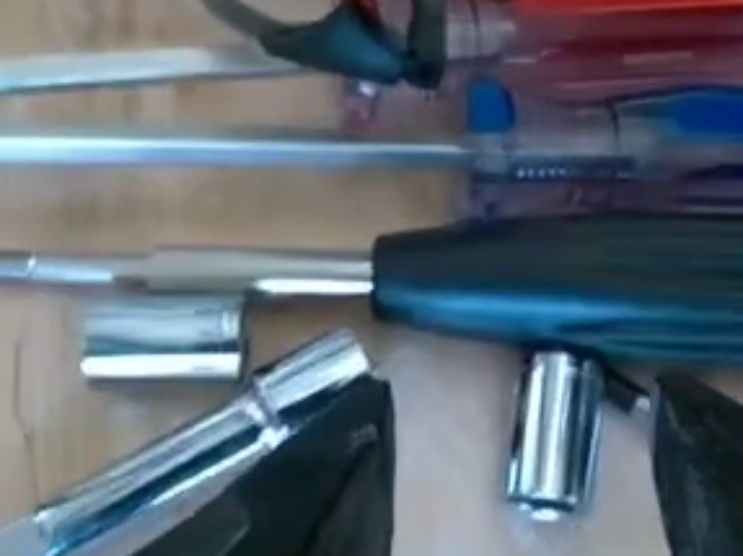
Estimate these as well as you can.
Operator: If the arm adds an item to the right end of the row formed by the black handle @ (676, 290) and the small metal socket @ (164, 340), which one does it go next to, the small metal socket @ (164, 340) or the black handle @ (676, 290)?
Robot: The black handle
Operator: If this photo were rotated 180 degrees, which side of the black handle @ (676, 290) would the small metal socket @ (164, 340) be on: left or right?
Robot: Right
